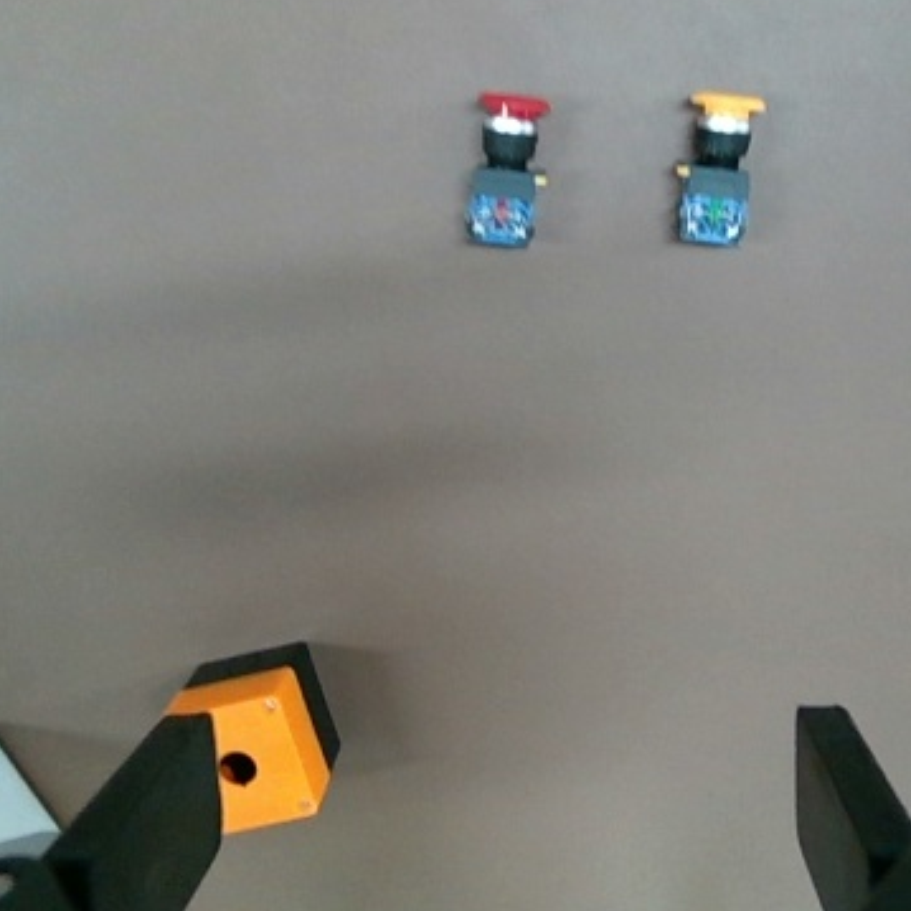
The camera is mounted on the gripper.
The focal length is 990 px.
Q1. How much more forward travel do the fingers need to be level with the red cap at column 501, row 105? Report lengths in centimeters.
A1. around 35.9cm

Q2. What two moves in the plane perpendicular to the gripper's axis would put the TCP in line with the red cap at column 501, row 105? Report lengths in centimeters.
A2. left by 2.2cm; up by 15.4cm

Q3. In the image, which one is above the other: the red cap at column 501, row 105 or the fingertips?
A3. the red cap at column 501, row 105

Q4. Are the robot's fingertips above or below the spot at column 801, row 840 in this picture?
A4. above

